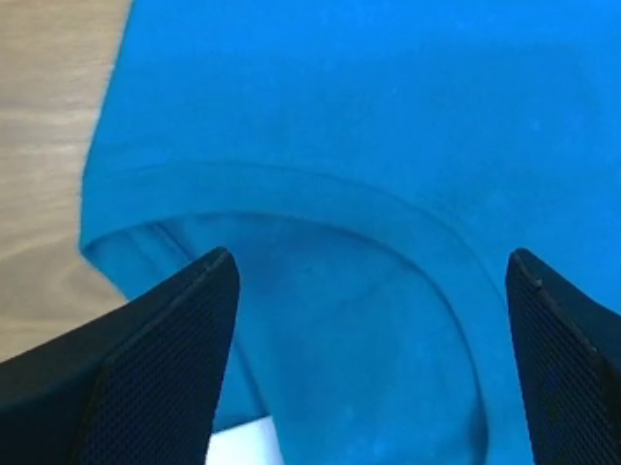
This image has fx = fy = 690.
Prompt: please estimate depth for the spot at (2, 247)
A rough figure will do. Reply in plain English.
Response: It's roughly 22cm from the lens.

Prompt: Determine the distance from the spot at (401, 59) to the spot at (359, 4). A rough figure will do. Reply in plain English.
Response: Somewhere around 2cm.

Prompt: The spot at (470, 342) — depth? A rough figure will do. Reply in plain English.
Response: Looks like 22cm.

Prompt: Tell me the distance from the viewpoint to the spot at (359, 4). A rough figure will do. Reply in plain English.
Response: Approximately 21cm.

Prompt: Estimate the distance from the camera to the spot at (401, 59). A rough figure will do. Reply in plain English.
Response: It's roughly 21cm from the lens.

Prompt: 32cm: is the spot at (547, 205) farther than that from the camera?
Response: no

Prompt: the depth at the spot at (419, 280)? A rough figure will do. Reply in plain English.
Response: Around 22cm.

Prompt: What's the distance from my viewpoint to the spot at (164, 168)? A rough figure will do. Reply in plain English.
Response: Around 21cm.

